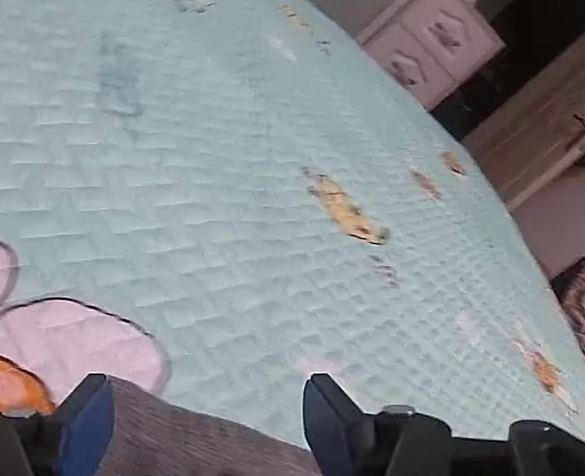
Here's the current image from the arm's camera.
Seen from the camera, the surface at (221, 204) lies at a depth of 43.0 centimeters.
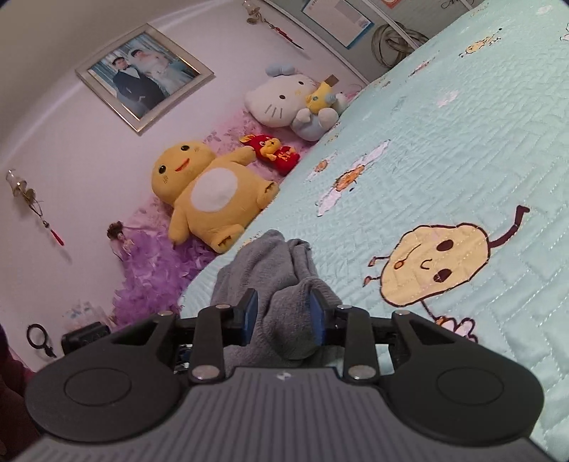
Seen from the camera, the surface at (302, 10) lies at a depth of 190.1 centimeters.
